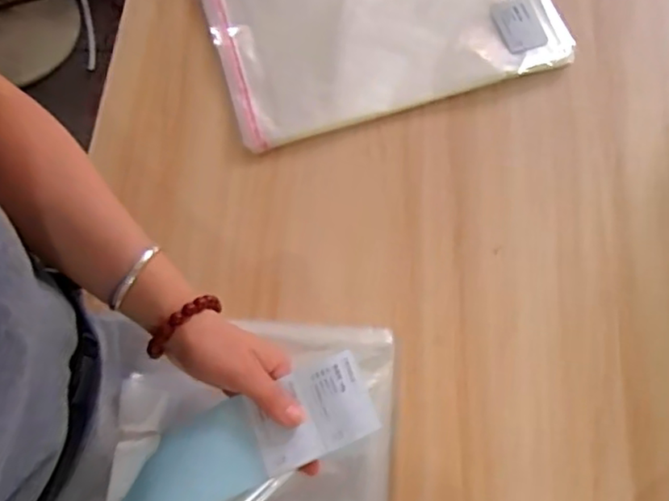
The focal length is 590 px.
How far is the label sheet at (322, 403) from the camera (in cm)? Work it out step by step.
Opposite edges: (256, 435), (367, 387)
Real size ≈ 8.4 cm
Size in pixels = √((367 - 256)² + (435 - 387)²) = 121 px
Distance from the camera = focal length · real size / size in pixels = 590 · 8.4 / 121 = 41.0 cm
